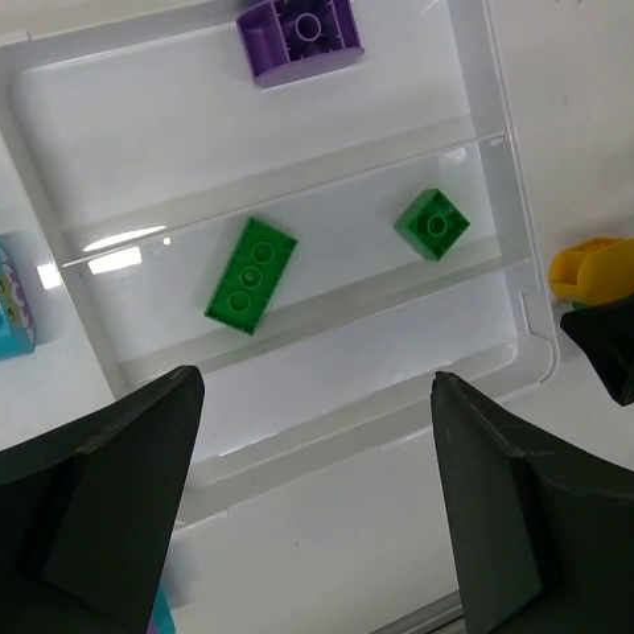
Relative to the gripper, is the purple lego near [296, 40] on the left?
(A) Yes (B) No
-> (A)
left or right to line up w/ the green brick near [263, 250]?
(A) right (B) left
-> (B)
What distance is the white tray near [119, 145] from the robot's fingertips?
(A) 10 cm (B) 21 cm
-> (B)
